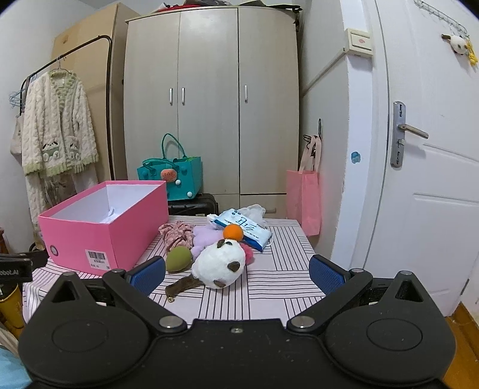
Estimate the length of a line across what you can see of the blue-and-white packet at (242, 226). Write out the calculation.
Physical size: about 11.8 cm
Opposite edges: (220, 214), (268, 242)
Apparent size = sqrt((268 - 220)^2 + (242 - 214)^2) = 56 px
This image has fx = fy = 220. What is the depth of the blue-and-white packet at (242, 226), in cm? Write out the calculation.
Depth = focal length * physical size / apparent size = 220 * 11.8 / 56 = 46.4 cm
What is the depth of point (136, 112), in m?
1.117
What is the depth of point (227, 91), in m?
1.104
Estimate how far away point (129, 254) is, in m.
0.366
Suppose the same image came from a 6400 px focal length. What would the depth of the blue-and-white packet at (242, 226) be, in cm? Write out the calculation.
Depth = focal length * physical size / apparent size = 6400 * 11.8 / 56 = 1348.6 cm
